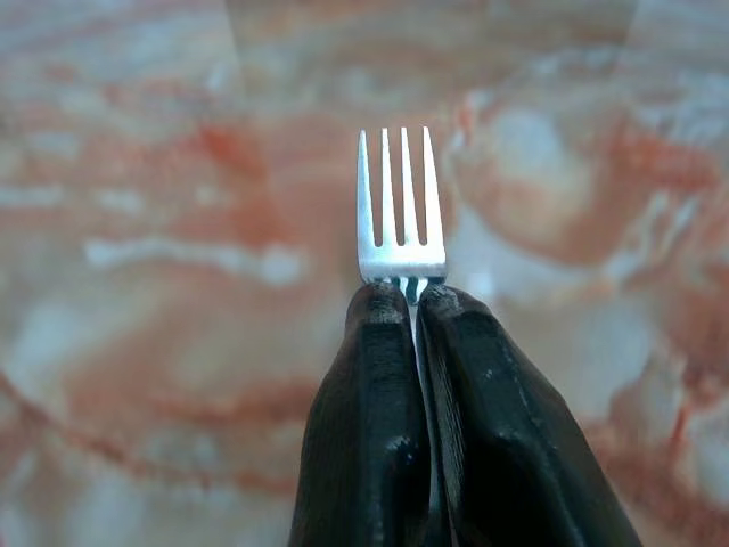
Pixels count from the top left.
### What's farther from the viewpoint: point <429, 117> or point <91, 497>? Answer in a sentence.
That would be point <429, 117>.

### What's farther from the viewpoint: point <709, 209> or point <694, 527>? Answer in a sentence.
That would be point <709, 209>.

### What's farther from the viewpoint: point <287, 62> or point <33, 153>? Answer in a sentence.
That would be point <287, 62>.

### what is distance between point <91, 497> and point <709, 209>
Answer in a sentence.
My estimate is 199 mm.

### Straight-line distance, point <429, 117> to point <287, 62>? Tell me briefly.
Straight line: 96 mm.

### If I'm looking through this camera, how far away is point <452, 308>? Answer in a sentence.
It's roughly 85 mm from the lens.

